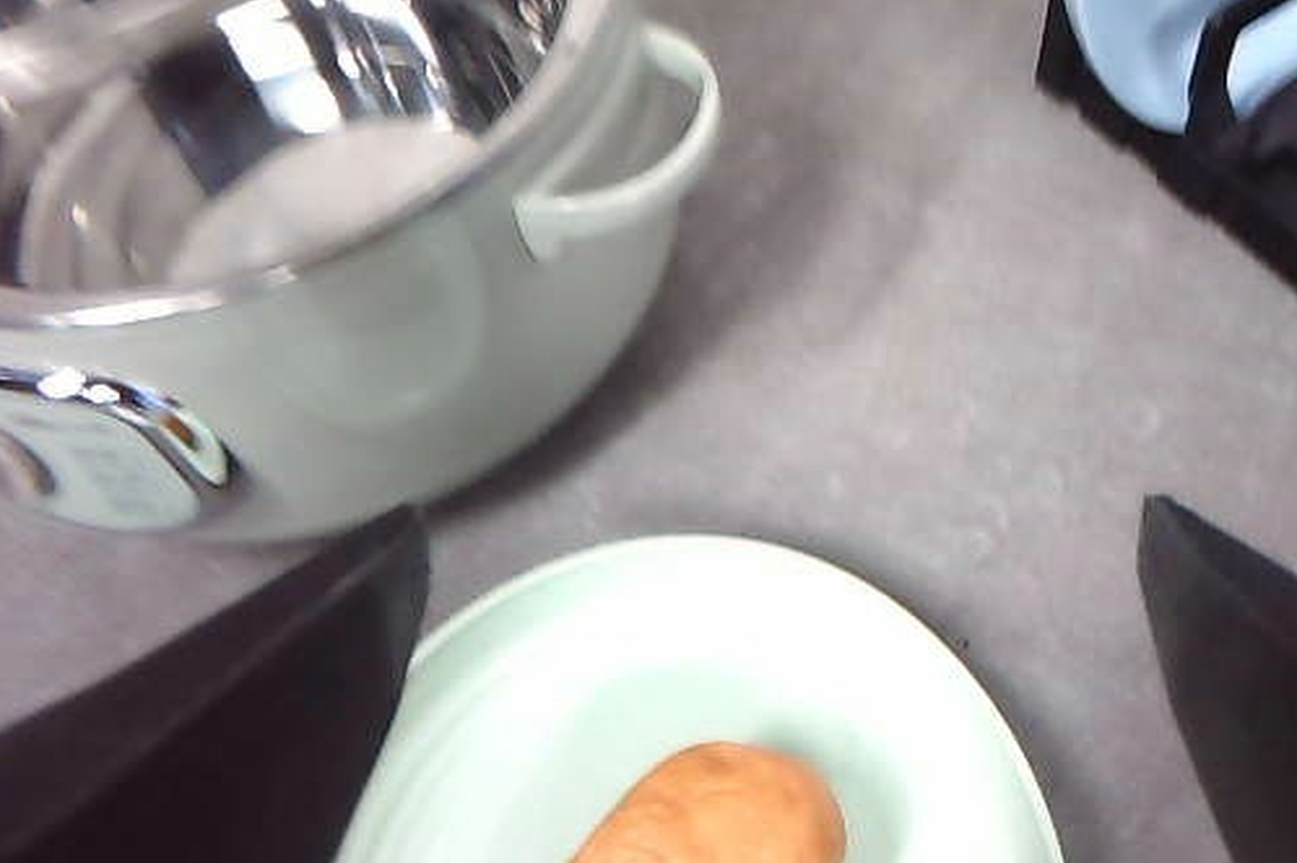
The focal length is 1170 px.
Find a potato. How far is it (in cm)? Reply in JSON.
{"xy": [729, 814], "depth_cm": 26.8}
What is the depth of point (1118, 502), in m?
0.375
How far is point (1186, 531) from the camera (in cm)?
11.7
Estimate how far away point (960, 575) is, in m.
0.363
